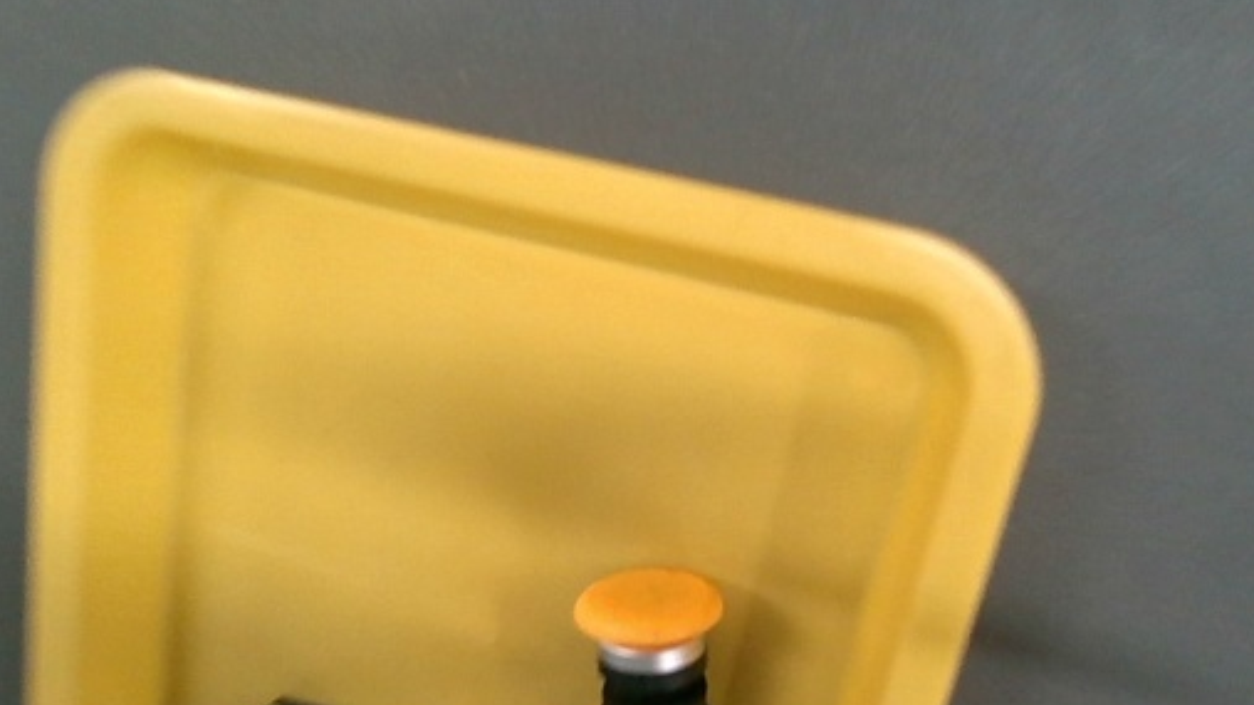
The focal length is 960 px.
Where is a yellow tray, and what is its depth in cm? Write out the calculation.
Location: (387, 382)
Edge pixels: (34, 512), (945, 700)
Size in the image = sqrt((945 - 34)^2 + (700 - 512)^2) = 930 px
Physical size ≈ 26.5 cm
Distance = focal length * physical size / size in the image = 960 * 26.5 / 930 = 27.4 cm
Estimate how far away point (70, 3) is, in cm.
28.3
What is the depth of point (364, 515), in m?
0.291
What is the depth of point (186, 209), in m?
0.278
